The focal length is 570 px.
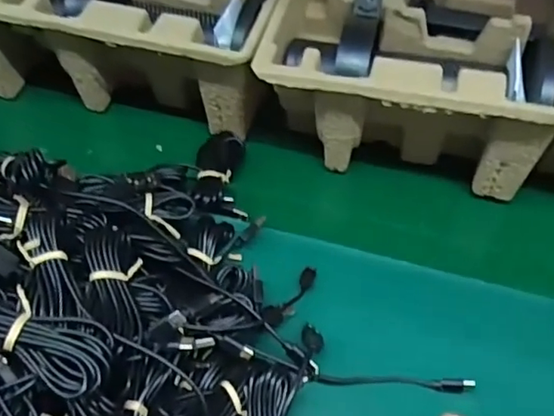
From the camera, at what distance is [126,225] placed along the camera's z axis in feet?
1.321

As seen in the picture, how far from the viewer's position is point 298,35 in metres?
0.496

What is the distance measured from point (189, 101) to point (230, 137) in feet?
0.224

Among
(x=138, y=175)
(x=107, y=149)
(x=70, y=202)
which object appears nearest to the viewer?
(x=70, y=202)

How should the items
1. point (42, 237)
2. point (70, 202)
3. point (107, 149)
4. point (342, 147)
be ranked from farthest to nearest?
point (107, 149) → point (342, 147) → point (70, 202) → point (42, 237)

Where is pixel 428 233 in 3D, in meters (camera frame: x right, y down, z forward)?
(0.144, 0.025, 0.535)

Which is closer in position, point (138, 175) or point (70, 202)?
point (70, 202)

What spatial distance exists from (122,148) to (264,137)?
0.434 feet

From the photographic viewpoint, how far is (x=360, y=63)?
0.431 metres

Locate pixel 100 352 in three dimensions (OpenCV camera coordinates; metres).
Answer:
(-0.096, 0.079, 0.304)

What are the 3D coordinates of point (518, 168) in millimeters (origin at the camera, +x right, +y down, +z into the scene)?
(185, -29, 435)

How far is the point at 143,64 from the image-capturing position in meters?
0.510

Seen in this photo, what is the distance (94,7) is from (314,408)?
350 millimetres

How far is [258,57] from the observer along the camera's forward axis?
1.375 ft

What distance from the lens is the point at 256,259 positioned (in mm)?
444

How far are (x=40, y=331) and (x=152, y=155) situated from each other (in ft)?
0.807

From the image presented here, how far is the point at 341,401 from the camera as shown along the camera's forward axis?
1.272 ft

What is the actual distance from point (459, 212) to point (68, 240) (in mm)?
337

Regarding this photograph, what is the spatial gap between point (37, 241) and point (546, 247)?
40.8 cm

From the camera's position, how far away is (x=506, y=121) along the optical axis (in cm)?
39.7

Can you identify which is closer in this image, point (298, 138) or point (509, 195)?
point (509, 195)

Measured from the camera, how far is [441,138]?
47.3 cm

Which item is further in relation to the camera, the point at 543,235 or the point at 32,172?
the point at 543,235
